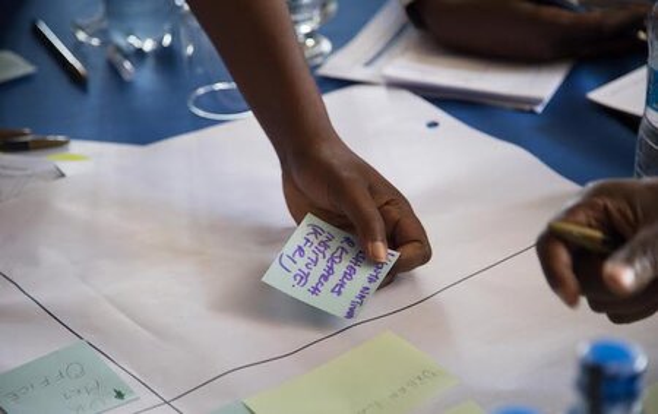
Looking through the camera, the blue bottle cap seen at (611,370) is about 67 centimeters away.
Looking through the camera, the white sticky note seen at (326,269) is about 112 centimeters away.
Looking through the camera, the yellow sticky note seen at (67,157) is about 136 centimeters away.
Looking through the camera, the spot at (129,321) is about 111 centimeters away.
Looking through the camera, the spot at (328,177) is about 116 centimeters away.
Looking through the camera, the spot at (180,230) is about 123 centimeters away.
